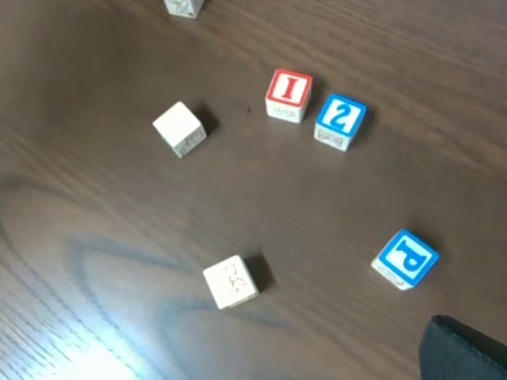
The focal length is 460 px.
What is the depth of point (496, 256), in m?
0.33
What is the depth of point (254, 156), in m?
0.39
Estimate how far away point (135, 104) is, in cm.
42.7
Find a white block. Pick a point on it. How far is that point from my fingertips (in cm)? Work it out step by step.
Where the fingertips would meet: pixel (188, 354), depth ≈ 9.5 cm
White block: pixel (230, 282), depth ≈ 33.2 cm
Forward = object depth - fingertip depth = 33.2 - 9.5 = 23.7 cm
Right of the fingertips ≈ 2.9 cm
Down from the fingertips ≈ 3.5 cm
Straight-line distance = √(forward² + right² + down²) = √(23.7² + 2.9² + 3.5²) = 24.1 cm
